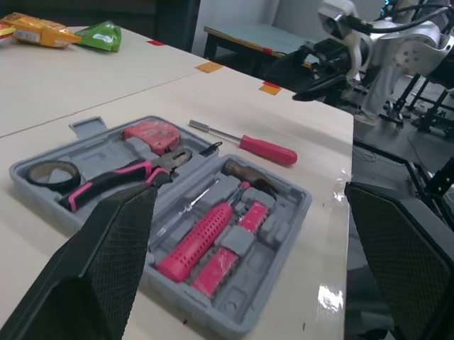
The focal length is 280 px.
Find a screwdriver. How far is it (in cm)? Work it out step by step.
Position in the image: (284, 156)
Opposite edges: (189, 123), (296, 160)
Apparent size = sqrt((296 - 189)**2 + (160 - 123)**2) = 113 px
True size ~ 17.2 cm
Depth = focal length * true size / apparent size = 280 * 17.2 / 113 = 42.6 cm
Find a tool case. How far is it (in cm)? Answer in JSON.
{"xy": [252, 255], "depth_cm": 24.8}
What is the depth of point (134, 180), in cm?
28.3
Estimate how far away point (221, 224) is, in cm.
25.5
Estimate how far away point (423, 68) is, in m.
0.390
